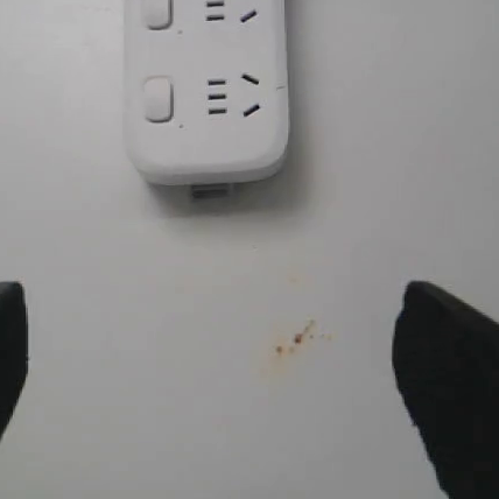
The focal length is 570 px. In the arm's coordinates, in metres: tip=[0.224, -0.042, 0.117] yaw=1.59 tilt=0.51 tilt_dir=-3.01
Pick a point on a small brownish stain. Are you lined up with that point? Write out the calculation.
Small brownish stain: at (296, 341)
Going straight down, the gripper lands at: (232, 311)
Offset right in the picture ≈ 0.029 m
Offset up in the picture ≈ -0.013 m
Picture right, in the arm's axes = (cos(yaw), sin(yaw)) = (cos(1.59), sin(1.59)) = (-0.019, 1.000)
Picture up, in the arm's axes = (-sin(yaw), cos(yaw)) = (-1.000, -0.019)
Move = offset right * picture right + offset up * picture up = 0.029 * (-0.019, 1.000) + (-0.013) * (-1.000, -0.019) = (0.012, 0.029) m
New position = tip + move = (0.224, -0.042) + (0.012, 0.029) = (0.236, -0.013) m
Length of the move = sqrt(0.012^2 + 0.029^2) = 0.031 m
Lined up (within 0.02 m)? 0.031 >= 0.02, so no
